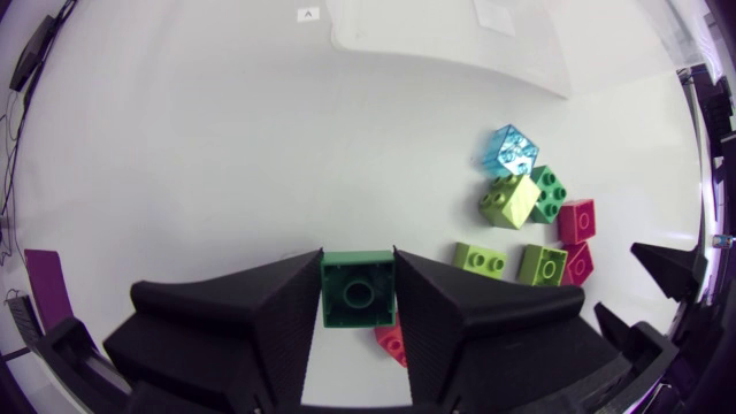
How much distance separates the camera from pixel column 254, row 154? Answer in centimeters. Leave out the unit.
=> 16.8
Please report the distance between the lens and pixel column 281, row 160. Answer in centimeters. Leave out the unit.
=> 16.8
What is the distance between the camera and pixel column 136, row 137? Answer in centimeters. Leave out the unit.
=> 16.6
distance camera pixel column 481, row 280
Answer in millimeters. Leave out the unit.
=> 61
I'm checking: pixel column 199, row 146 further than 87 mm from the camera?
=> Yes.
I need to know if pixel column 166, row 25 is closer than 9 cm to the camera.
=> No.
